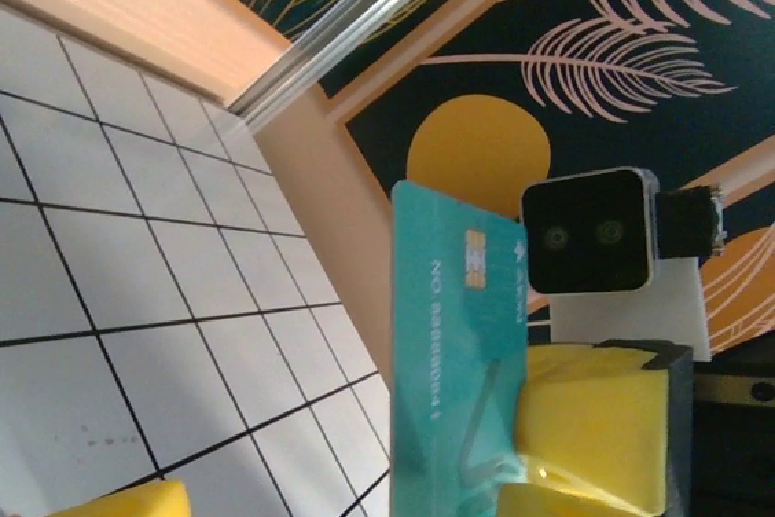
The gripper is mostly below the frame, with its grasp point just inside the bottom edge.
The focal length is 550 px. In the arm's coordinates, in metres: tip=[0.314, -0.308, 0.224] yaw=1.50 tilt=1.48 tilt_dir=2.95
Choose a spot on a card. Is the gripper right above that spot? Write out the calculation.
Card: at (452, 418)
Spot straight below the gripper: (340, 509)
Offset right in the picture ≈ 0.004 m
Offset up in the picture ≈ 0.011 m
Picture right, in the arm's axes = (cos(yaw), sin(yaw)) = (cos(1.50), sin(1.50)) = (0.071, 0.997)
Picture up, in the arm's axes = (-sin(yaw), cos(yaw)) = (-0.997, 0.071)
Move = offset right × picture right + offset up × picture up = 0.004 × (0.071, 0.997) + 0.011 × (-0.997, 0.071) = (-0.011, 0.005) m
Target = tip + move = (0.314, -0.308) + (-0.011, 0.005) = (0.303, -0.303) m
Distance to move = √((-0.011)² + 0.005²) = 0.012 m
Lined up (within 0.02 m)? 0.012 < 0.02, so yes
